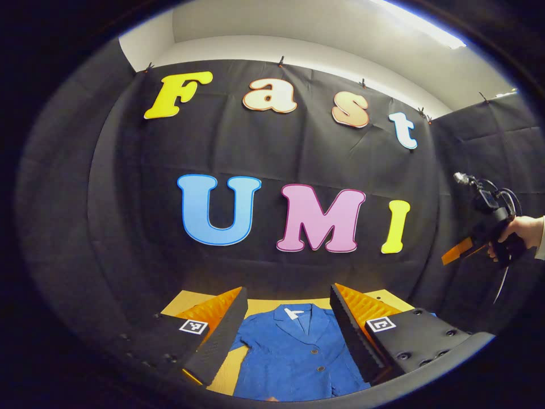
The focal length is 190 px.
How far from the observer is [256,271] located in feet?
2.432

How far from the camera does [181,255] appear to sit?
0.712m

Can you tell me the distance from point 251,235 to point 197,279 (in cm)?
37.4

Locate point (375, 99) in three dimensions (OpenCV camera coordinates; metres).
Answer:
(0.523, -0.636, 0.688)

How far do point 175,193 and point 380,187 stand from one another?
0.888 meters

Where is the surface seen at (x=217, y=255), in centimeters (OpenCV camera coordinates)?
(-23.9, 24.3, 72.3)

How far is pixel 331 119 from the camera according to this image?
26.89 inches

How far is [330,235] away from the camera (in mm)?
732

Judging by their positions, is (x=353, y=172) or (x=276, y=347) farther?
(x=353, y=172)

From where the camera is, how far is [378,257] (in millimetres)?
740

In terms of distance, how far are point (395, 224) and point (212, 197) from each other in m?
0.841

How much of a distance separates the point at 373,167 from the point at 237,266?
2.560 ft

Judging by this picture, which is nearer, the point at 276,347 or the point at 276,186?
the point at 276,347

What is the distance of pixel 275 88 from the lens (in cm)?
65.7

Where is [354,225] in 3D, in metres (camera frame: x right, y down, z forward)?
(0.353, 0.103, 0.720)

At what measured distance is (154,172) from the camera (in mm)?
659

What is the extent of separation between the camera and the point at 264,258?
73.4 centimetres

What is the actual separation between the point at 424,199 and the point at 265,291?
0.983 meters

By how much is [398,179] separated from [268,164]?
0.616 metres

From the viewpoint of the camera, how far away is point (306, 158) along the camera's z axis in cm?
68.8

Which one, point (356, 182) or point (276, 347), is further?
point (356, 182)
